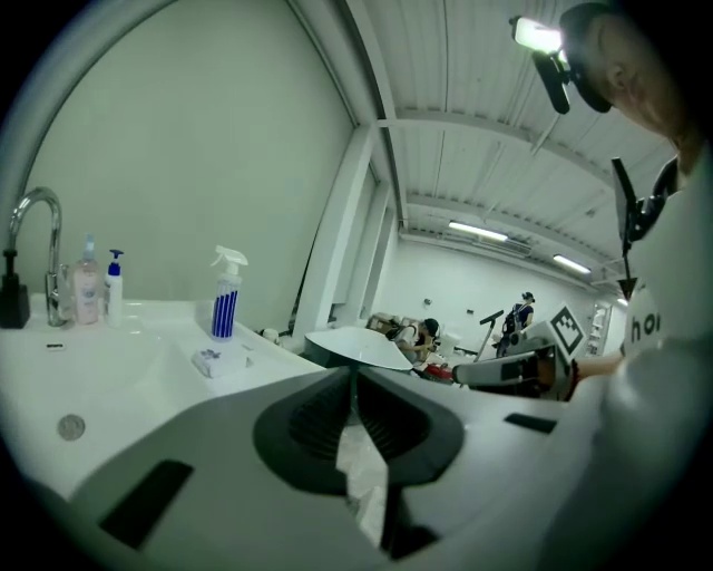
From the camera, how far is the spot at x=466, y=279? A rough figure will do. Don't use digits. three hundred forty-eight centimetres
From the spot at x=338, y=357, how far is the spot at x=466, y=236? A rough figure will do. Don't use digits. three hundred eighty-nine centimetres
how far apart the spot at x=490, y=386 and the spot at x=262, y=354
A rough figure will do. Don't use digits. forty-six centimetres
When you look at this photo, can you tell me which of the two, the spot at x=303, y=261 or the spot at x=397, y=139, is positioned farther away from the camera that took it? the spot at x=397, y=139
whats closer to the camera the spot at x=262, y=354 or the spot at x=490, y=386 the spot at x=490, y=386
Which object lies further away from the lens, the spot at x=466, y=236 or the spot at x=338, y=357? the spot at x=466, y=236
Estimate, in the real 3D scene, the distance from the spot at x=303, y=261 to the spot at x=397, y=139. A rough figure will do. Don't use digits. one hundred sixty-six centimetres
